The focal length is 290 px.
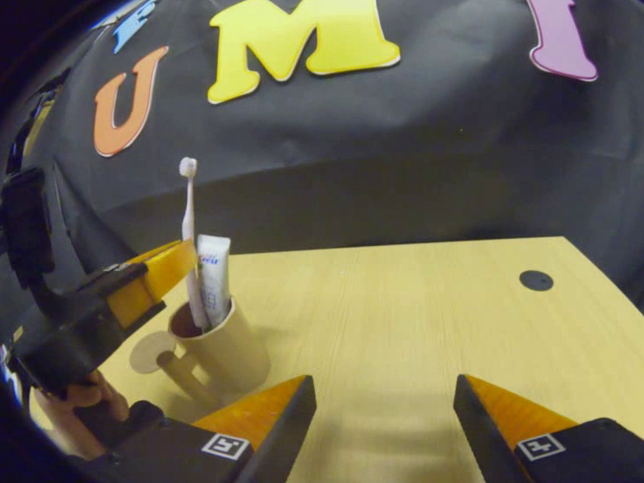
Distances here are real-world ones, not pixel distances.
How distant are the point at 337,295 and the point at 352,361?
129mm

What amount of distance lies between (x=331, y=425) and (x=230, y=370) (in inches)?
4.28

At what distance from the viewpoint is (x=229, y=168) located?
0.489 meters

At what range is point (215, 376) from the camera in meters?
0.233

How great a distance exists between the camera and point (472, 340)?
0.246 meters

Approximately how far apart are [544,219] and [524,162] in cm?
12.9

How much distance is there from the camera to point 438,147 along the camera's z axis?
15.50 inches

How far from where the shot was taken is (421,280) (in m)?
0.371

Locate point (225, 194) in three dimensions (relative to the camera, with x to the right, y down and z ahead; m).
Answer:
(-0.183, -0.105, 0.514)

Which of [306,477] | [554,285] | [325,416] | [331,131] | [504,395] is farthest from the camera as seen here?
[331,131]

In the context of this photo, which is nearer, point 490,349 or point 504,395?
point 504,395

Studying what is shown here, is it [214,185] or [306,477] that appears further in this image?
[214,185]

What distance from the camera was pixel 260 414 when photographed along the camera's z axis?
9.9 cm

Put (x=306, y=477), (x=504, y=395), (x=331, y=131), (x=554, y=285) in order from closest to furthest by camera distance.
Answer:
(x=504, y=395) → (x=306, y=477) → (x=554, y=285) → (x=331, y=131)

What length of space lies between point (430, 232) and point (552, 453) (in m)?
0.454

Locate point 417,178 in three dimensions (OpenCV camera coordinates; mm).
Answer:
(147, -118, 428)

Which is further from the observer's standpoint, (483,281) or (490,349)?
(483,281)

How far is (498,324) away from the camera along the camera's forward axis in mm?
258

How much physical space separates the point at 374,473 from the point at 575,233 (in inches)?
22.33

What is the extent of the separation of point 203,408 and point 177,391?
52 mm

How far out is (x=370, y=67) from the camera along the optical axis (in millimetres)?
353

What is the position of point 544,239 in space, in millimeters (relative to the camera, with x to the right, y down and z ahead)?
(398, -22, 408)

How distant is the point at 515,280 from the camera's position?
12.61 inches
